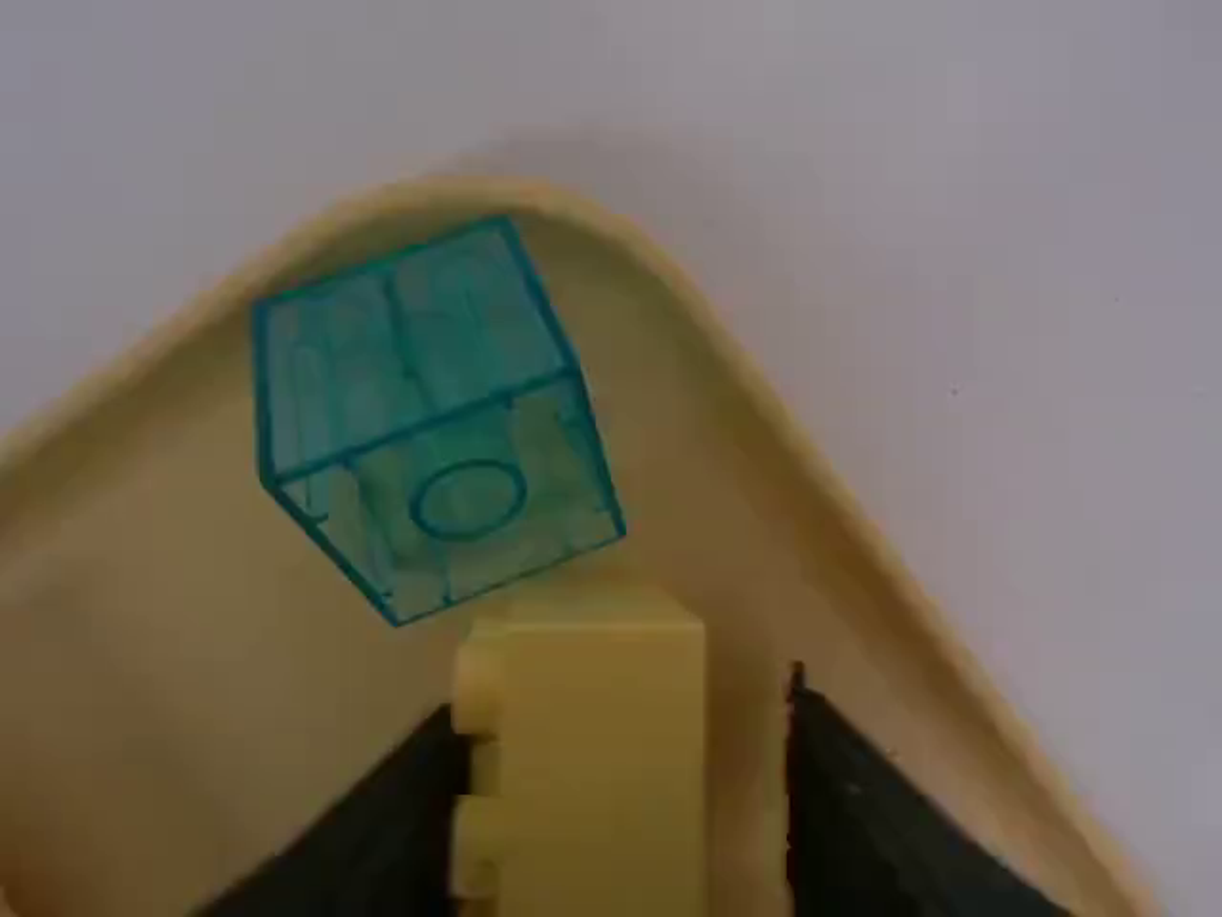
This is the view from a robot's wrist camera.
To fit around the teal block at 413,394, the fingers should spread 3 cm.
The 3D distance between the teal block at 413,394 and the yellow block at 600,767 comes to 4 cm.
